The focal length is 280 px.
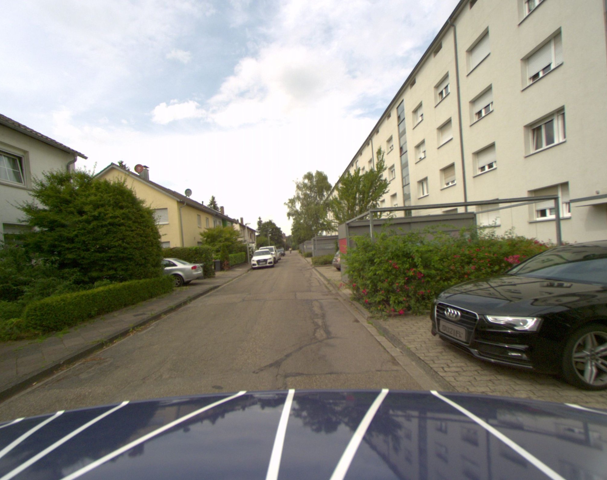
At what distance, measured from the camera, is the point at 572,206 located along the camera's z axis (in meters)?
9.74

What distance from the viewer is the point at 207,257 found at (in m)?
16.3

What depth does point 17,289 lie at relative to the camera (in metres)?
6.78

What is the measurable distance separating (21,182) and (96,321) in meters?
6.67

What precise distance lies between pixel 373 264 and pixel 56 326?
7.05 meters

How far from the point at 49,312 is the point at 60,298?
6.50 feet

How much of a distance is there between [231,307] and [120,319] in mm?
2961

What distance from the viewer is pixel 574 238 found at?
10.4m

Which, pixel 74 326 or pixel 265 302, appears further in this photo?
pixel 265 302

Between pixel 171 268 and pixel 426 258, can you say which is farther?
pixel 171 268

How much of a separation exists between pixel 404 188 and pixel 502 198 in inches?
471

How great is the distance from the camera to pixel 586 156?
998 centimetres

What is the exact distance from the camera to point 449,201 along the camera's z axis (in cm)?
1828

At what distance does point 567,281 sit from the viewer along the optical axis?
449 centimetres

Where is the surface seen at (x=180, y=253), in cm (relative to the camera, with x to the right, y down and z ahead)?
(-739, 85, 1611)

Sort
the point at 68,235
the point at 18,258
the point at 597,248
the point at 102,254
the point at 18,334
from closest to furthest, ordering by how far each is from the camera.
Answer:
the point at 18,334
the point at 18,258
the point at 68,235
the point at 102,254
the point at 597,248

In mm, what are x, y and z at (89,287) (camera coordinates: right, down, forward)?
(-6757, 1484, 8353)

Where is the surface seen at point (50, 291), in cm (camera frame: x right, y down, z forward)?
(-651, 132, 675)

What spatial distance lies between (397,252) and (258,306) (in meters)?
4.21

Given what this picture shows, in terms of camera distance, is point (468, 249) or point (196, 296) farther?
point (196, 296)

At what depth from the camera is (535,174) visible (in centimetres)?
1195

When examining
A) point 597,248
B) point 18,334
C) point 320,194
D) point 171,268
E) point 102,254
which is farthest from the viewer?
point 320,194

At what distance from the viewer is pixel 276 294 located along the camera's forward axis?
9903 mm
